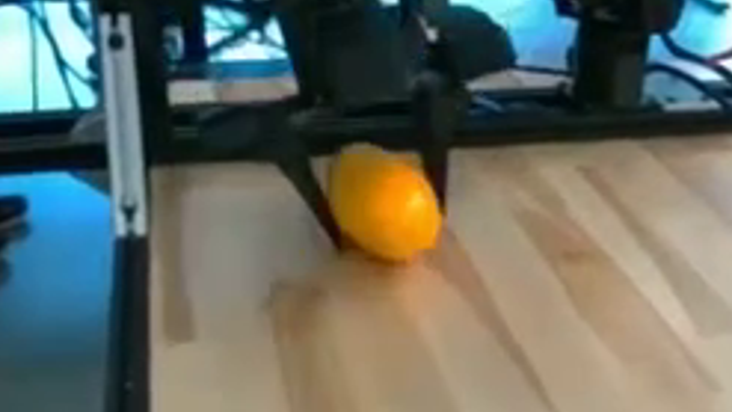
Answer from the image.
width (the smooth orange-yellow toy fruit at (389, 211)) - 6 centimeters.
